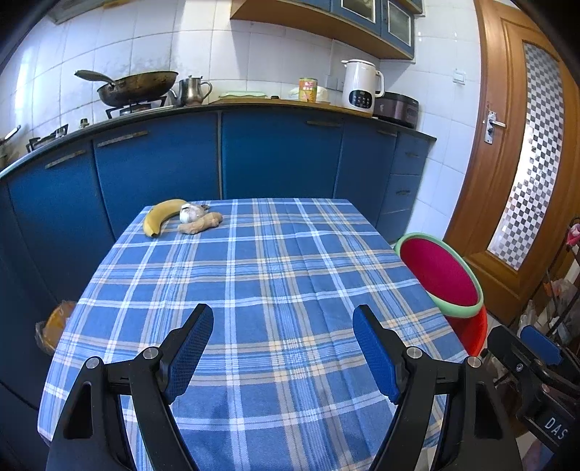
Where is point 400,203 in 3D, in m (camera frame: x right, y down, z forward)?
(0.704, -0.272, 1.220)

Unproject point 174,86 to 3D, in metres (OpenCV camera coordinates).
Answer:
(-0.514, -0.749, 0.740)

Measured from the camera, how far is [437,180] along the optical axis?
44.22 inches

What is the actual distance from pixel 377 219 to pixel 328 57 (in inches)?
41.43

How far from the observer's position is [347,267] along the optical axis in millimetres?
349

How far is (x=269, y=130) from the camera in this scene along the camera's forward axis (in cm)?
63.6

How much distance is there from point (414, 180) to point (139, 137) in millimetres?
1399

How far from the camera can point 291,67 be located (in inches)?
37.48

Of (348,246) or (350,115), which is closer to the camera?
(348,246)

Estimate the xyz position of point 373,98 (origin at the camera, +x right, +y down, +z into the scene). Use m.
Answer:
(0.429, -0.726, 0.846)

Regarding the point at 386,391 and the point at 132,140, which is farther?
the point at 132,140

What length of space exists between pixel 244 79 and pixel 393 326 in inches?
47.61

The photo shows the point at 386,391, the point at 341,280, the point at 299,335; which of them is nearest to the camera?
the point at 386,391

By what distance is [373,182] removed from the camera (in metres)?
1.003

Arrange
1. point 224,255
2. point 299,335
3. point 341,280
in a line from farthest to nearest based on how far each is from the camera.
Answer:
point 224,255 → point 341,280 → point 299,335

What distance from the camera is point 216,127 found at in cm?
55.8

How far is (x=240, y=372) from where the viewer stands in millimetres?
199

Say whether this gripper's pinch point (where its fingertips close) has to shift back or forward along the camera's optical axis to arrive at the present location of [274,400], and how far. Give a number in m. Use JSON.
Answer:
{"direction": "forward", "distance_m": 0.046}

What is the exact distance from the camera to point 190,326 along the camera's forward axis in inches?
3.52

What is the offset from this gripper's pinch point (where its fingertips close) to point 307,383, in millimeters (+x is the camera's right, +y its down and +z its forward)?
(23, 101, 62)

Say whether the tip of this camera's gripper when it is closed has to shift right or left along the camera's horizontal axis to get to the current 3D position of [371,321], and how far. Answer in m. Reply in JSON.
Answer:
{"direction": "right", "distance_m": 0.041}

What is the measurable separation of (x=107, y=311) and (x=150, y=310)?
73 mm

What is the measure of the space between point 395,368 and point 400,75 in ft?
5.700

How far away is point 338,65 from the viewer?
1.025 m

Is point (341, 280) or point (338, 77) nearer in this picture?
point (341, 280)

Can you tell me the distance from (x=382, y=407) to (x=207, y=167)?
2.244 feet

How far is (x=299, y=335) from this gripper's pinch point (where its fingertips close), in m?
0.131
